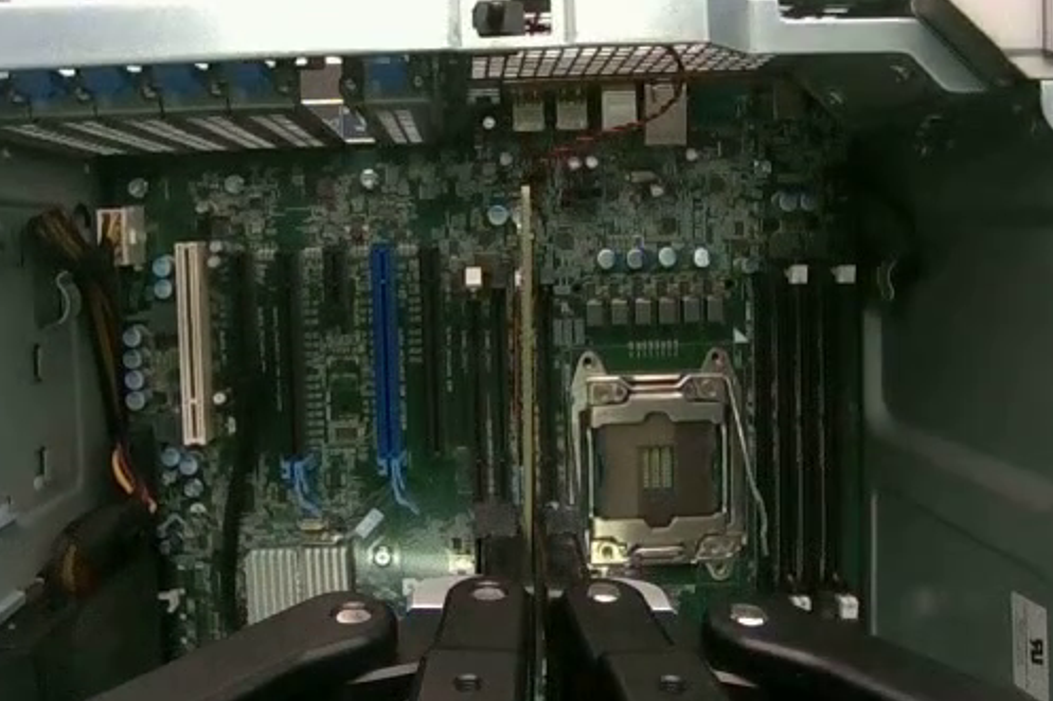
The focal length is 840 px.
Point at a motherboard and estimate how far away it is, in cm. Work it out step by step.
Position in the image: (401, 356)
Opposite edges: (126, 389), (831, 333)
Apparent span = √((831 − 126)² + (389 − 333)²) = 707 px
True span ≈ 30.5 cm
Distance from the camera = focal length × true span ÷ apparent span = 840 × 30.5 ÷ 707 = 36.2 cm
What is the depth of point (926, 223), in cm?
31.2
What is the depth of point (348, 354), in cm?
36.3
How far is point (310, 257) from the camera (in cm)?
36.2
